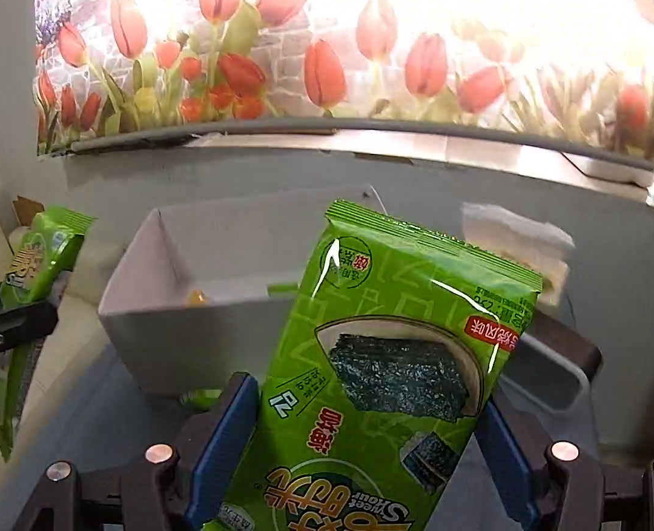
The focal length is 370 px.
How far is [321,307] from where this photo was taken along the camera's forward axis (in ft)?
0.333

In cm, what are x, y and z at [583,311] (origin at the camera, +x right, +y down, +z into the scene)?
(46.2, 8.0, 55.5)

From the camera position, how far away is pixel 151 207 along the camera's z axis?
761mm

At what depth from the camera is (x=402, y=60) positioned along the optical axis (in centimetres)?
44.5

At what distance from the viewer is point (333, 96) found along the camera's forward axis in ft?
1.638

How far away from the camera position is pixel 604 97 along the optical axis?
38.3 centimetres

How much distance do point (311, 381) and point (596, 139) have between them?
1.844 ft

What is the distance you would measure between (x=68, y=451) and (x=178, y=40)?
1.937 ft

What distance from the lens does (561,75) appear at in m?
0.390

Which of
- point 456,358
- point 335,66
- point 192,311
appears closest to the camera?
point 456,358

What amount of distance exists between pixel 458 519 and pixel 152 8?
0.779 metres

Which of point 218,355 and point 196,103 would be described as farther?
point 196,103

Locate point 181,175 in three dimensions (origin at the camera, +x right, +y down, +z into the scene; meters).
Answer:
(-0.291, -0.179, 0.687)

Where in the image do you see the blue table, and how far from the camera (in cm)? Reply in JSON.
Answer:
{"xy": [111, 413], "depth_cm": 33.0}

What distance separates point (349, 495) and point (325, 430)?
0.021 m

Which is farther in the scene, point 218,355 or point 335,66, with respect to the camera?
point 335,66

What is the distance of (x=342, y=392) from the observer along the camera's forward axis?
0.096 metres

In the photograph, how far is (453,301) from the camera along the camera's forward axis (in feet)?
0.300
